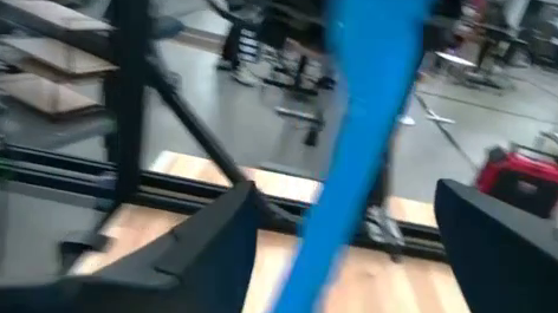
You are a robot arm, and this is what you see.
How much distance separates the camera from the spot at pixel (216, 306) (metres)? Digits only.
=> 0.079
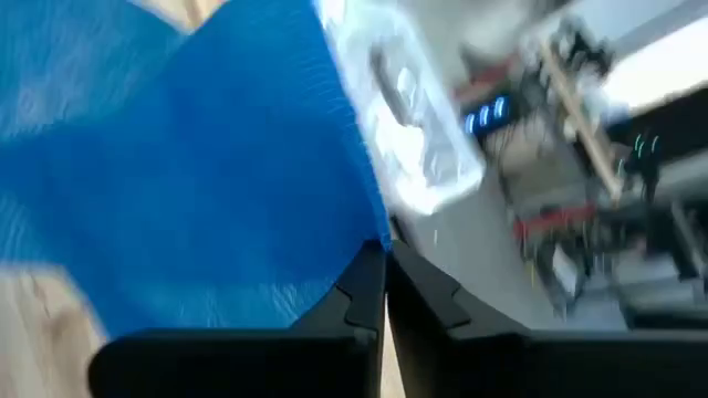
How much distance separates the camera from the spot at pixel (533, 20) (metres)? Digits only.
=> 3.914
